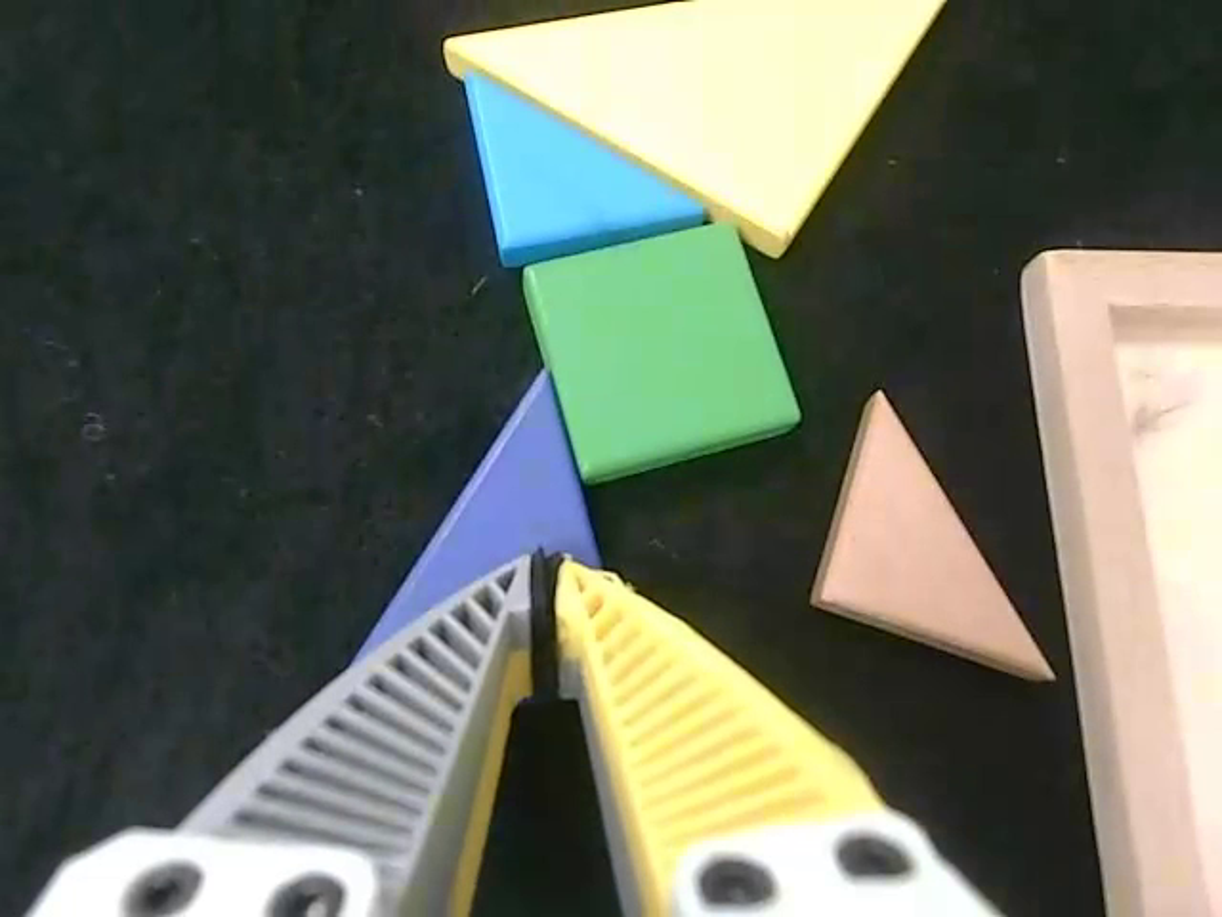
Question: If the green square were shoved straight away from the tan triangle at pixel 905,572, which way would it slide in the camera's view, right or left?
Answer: left

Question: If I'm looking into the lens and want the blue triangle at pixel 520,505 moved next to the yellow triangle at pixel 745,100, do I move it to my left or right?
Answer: left

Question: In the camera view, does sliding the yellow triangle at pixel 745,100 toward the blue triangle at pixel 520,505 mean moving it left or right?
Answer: left

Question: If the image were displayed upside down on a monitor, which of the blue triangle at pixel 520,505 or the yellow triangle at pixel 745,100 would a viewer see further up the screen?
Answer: the blue triangle

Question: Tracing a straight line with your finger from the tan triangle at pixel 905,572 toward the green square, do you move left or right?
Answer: left

